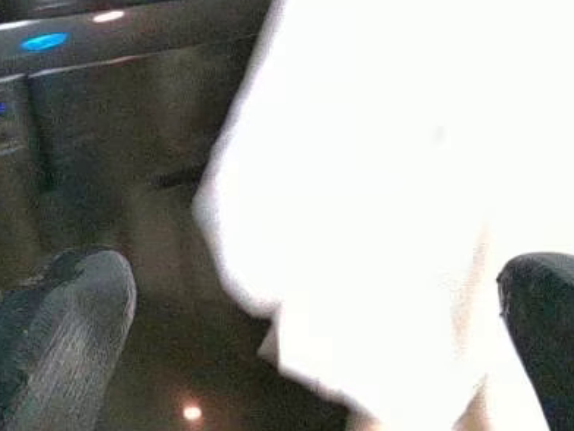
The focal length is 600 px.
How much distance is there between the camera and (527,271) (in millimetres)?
97

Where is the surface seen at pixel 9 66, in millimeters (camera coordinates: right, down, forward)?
(-259, -139, 549)

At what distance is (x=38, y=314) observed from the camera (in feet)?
0.24

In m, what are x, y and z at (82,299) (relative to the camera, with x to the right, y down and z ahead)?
(-0.027, 0.011, 0.078)

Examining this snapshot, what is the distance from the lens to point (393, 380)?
0.32 metres

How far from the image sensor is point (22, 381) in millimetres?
63

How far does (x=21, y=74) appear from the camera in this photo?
0.56 metres

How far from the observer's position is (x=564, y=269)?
0.09 metres

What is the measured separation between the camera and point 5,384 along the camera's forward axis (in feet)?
0.20

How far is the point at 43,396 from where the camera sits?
0.217 feet

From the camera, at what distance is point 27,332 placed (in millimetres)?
69

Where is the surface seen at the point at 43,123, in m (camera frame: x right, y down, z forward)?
(-0.240, -0.090, 0.580)
